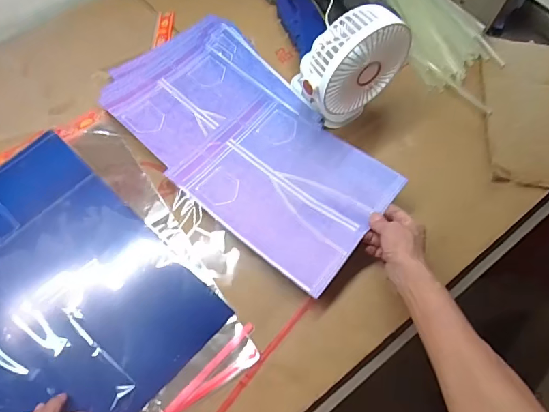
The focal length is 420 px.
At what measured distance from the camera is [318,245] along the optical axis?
1.862 ft

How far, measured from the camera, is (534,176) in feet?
2.124

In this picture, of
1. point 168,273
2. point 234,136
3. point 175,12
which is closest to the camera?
point 168,273

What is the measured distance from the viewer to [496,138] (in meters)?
0.687

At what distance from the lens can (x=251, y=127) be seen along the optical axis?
660 mm

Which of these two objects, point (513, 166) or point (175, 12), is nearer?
point (513, 166)

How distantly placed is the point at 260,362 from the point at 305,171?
0.898ft

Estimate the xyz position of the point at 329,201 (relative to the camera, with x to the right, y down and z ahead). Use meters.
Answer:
(0.078, -0.006, 0.600)

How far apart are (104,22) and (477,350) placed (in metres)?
0.806

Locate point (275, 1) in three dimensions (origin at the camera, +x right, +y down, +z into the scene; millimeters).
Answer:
(1, -379, 781)

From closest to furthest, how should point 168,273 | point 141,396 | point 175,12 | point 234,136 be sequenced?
point 141,396 → point 168,273 → point 234,136 → point 175,12

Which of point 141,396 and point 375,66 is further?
point 375,66

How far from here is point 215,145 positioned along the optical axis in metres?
0.644

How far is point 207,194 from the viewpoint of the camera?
611mm

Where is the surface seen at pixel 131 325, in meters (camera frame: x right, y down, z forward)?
(-0.185, 0.154, 0.544)

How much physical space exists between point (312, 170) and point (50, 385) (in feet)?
1.455

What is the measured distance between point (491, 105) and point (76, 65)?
2.355 ft

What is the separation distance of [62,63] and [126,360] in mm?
532

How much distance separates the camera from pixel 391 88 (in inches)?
28.32

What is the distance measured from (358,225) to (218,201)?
20.0 cm

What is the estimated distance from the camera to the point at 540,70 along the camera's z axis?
71.2cm

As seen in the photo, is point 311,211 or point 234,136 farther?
point 234,136

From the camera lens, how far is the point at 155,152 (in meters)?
0.629
